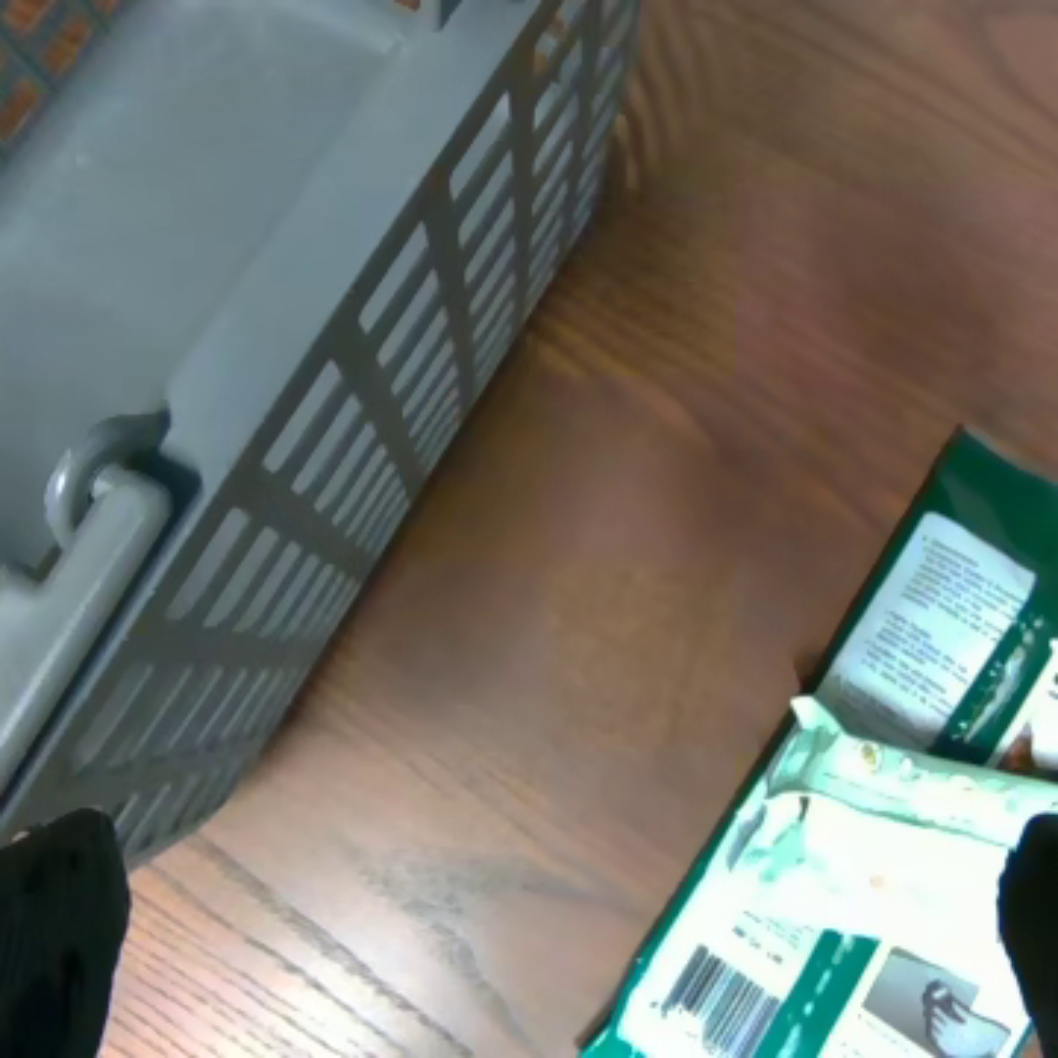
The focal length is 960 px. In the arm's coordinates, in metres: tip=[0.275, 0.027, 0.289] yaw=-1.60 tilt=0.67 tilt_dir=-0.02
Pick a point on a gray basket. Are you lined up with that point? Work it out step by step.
Gray basket: at (124, 515)
Spot straight below the gripper: (550, 774)
Error right in the image ≈ -0.060 m
Error up in the image ≈ 0.042 m
Image right, in the arm's axes = (cos(yaw), sin(yaw)) = (cos(-1.60), sin(-1.60)) = (-0.029, -1.000)
Image up, in the arm's axes = (-sin(yaw), cos(yaw)) = (1.000, -0.029)
Move = error right × image right + error up × image up = -0.060 × (-0.029, -1.000) + 0.042 × (1.000, -0.029) = (0.044, 0.059) m
Goal = tip + move = (0.275, 0.027) + (0.044, 0.059) = (0.319, 0.086) m
Length of the move = √(0.044² + 0.059²) = 0.074 m
Lined up (within 0.02 m)? 0.074 ≥ 0.02, so no
